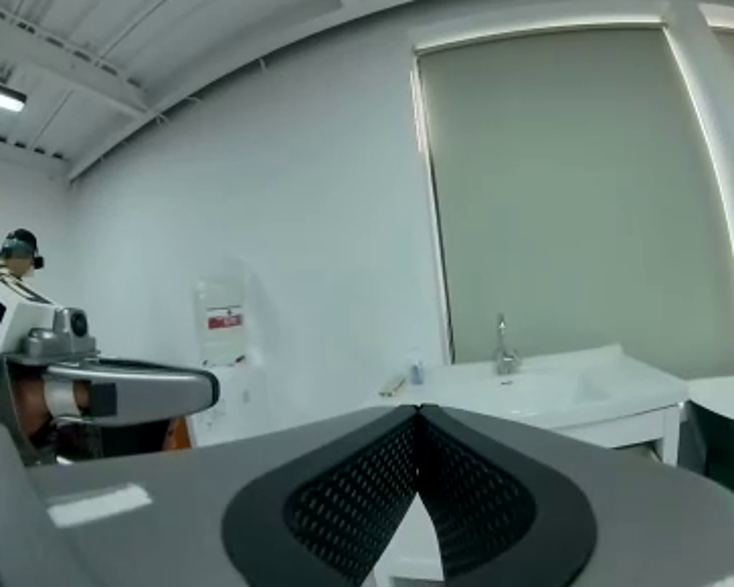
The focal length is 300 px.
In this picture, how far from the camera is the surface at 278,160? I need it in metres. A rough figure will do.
1.6 m.
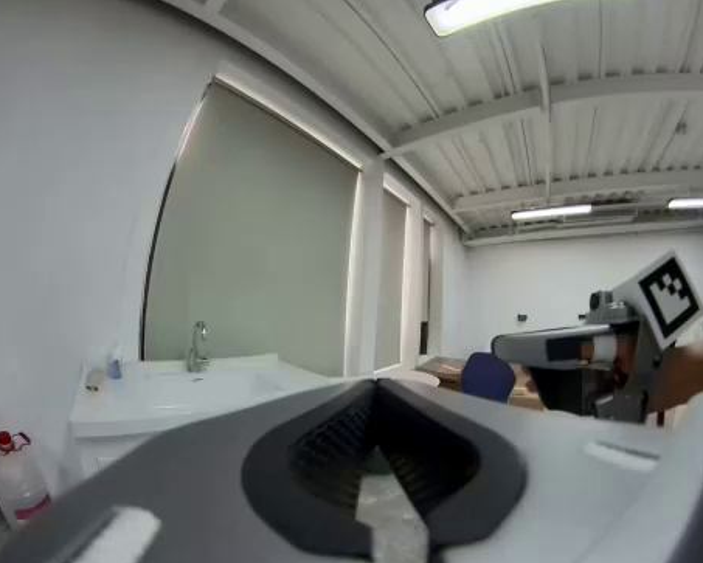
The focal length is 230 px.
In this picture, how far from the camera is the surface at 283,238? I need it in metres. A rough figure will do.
1.6 m.
